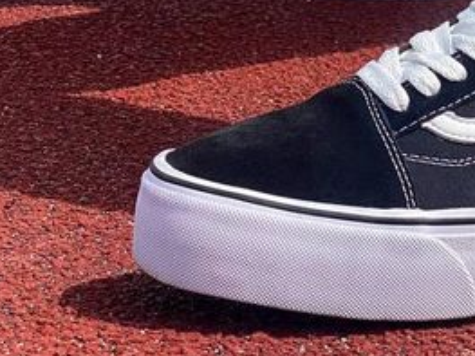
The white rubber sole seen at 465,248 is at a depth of thirty-four inches.
